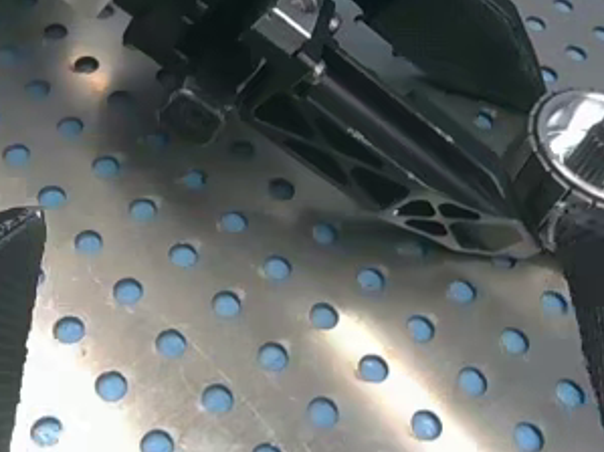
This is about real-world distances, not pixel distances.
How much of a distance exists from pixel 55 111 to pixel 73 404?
0.250ft

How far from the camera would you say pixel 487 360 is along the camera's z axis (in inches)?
7.51

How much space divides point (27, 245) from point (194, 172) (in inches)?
4.09

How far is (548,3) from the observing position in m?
0.268

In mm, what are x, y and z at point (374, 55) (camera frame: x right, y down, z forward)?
(21, -49, 231)

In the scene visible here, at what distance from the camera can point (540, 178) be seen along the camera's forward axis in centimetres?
19.2

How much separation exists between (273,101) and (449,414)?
0.078 metres

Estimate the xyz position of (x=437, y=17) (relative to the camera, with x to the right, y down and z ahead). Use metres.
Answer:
(0.035, -0.055, 0.210)

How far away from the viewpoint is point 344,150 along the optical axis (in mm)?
168

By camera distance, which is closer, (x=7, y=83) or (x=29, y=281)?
(x=29, y=281)

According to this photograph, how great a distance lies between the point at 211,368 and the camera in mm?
173

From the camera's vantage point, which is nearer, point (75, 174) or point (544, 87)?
point (75, 174)

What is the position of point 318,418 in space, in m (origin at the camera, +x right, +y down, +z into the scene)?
(0.003, 0.040, 0.173)

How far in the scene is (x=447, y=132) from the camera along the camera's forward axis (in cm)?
18.1

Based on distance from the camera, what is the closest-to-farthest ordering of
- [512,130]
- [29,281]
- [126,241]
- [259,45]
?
[29,281] → [259,45] → [126,241] → [512,130]

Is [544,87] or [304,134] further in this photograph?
[544,87]

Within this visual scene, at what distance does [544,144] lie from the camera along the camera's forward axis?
19.2 cm

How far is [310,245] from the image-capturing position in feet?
0.636

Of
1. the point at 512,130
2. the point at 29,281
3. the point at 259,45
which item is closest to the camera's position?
the point at 29,281

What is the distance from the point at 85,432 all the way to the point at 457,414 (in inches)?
3.13

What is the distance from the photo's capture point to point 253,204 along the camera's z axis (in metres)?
0.196

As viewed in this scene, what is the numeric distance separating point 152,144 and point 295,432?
3.06 inches

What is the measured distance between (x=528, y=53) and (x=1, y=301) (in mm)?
174
